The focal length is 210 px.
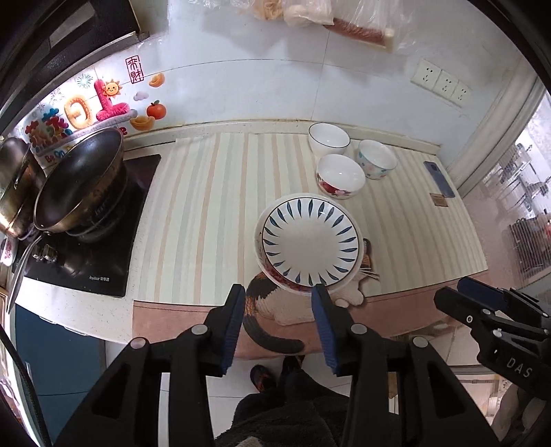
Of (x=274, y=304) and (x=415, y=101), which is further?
(x=415, y=101)

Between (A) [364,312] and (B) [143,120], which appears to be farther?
(B) [143,120]

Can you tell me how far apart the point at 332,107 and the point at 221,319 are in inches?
24.27

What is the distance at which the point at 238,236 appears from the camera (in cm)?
42.0

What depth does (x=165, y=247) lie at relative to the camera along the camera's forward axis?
1.312 feet

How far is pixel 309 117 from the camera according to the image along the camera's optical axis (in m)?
0.546

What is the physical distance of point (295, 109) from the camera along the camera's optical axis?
51.9 cm

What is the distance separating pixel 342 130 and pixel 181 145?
18.55 inches

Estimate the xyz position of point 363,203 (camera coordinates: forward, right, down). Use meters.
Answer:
(0.477, 0.212, -0.077)

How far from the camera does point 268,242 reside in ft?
1.236

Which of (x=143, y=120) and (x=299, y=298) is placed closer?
(x=299, y=298)

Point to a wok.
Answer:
[79,182]

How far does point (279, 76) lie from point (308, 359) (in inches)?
47.82

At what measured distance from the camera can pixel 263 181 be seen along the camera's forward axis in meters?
0.486

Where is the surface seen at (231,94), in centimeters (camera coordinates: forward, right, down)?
(46.7, -11.8, -37.7)

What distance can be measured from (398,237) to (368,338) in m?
0.456

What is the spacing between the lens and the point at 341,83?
0.436 m

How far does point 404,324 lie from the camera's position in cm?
34.9

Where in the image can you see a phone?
(439, 179)
